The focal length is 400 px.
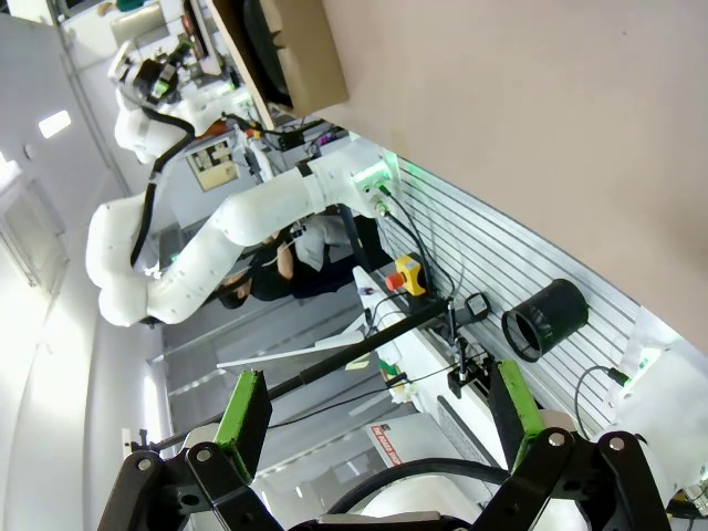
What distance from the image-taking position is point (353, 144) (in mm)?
905

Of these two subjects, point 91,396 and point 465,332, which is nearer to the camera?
point 465,332

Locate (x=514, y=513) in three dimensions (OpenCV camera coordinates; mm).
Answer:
(34, 50, 69)

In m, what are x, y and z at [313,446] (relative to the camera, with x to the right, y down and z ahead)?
(-0.291, 1.234, 2.699)

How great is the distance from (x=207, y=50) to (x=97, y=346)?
97.53 inches

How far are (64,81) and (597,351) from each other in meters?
5.84

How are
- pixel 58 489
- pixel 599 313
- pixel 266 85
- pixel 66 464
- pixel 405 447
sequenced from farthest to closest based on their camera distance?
pixel 66 464 → pixel 58 489 → pixel 405 447 → pixel 266 85 → pixel 599 313

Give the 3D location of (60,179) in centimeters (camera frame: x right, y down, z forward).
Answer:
(-293.7, -94.5, 318.6)

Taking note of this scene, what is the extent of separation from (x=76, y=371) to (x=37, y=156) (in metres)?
2.07

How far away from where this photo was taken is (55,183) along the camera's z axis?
3.06 m

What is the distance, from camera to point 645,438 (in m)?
0.28

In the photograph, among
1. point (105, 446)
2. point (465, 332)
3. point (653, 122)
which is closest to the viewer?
point (653, 122)

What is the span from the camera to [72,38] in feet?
12.21

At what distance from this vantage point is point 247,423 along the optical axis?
11.1 cm

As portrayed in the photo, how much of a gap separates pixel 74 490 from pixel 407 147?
258.6 centimetres

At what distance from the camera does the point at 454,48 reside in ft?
0.99

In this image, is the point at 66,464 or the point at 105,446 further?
the point at 105,446

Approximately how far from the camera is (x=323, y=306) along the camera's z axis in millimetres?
3975

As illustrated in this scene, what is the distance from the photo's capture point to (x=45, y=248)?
2.58 metres

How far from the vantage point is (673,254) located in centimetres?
19.5

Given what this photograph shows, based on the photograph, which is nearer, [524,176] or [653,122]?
[653,122]

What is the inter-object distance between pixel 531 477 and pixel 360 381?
3.12 m

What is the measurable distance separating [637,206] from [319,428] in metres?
2.88
